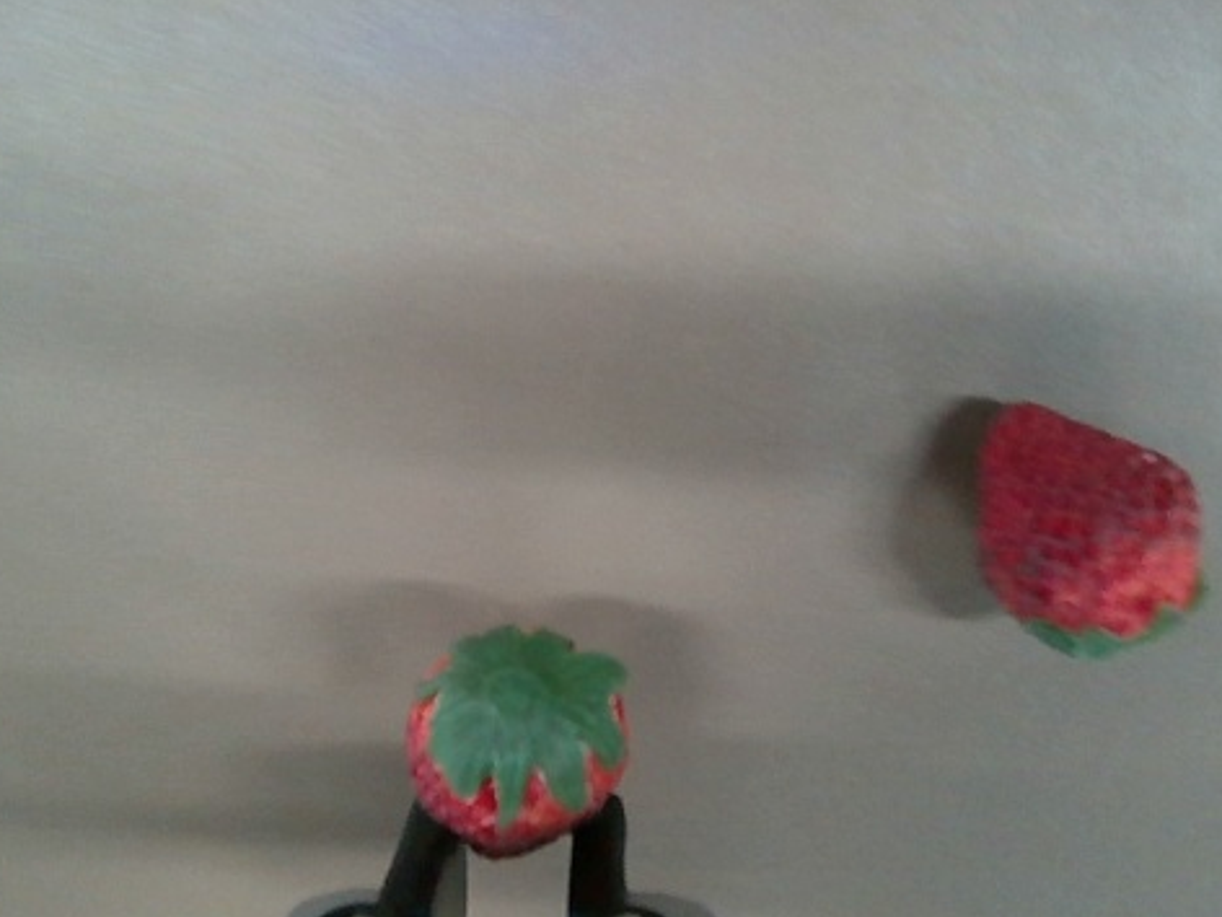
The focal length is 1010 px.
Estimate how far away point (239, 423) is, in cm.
15.7
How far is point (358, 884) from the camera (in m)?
0.183
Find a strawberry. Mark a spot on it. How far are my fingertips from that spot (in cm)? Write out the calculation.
Where the fingertips would meet: at (523, 856), depth ≈ 16.4 cm
Strawberry: at (516, 744), depth ≈ 13.9 cm
Forward = object depth - fingertip depth = 13.9 - 16.4 = -2.5 cm
Right of the fingertips ≈ 0.1 cm
Down from the fingertips ≈ -2.4 cm
Distance = √(forward² + right² + down²) = √((-2.5)² + 0.1² + (-2.4)²) = 3.5 cm
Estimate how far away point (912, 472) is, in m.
0.165
